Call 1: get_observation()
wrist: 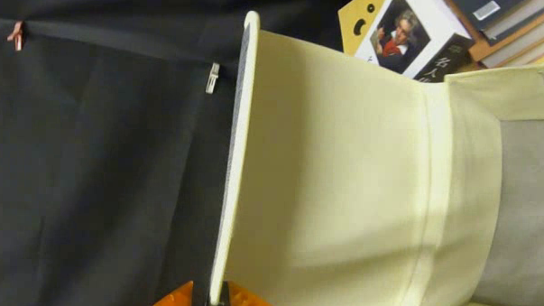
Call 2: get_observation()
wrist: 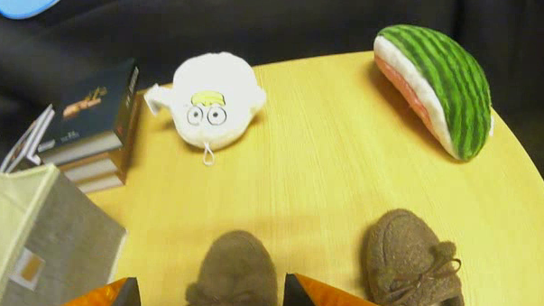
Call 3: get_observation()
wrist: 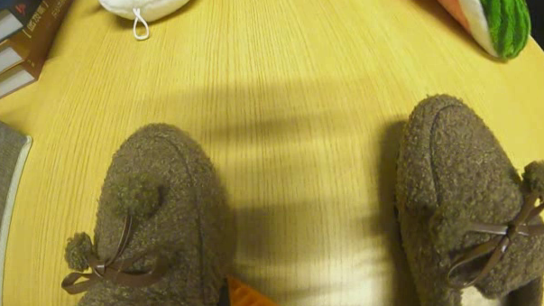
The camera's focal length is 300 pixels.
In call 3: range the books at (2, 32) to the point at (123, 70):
6.5 inches.
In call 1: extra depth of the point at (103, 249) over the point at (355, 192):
20.8 inches.
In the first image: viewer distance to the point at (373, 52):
20.8 inches.
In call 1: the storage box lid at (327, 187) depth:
7.7 inches.
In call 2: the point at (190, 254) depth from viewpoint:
13.4 inches.
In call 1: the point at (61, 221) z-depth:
27.3 inches.
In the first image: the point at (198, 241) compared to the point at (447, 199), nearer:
The point at (447, 199).
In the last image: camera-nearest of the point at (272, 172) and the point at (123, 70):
The point at (272, 172).
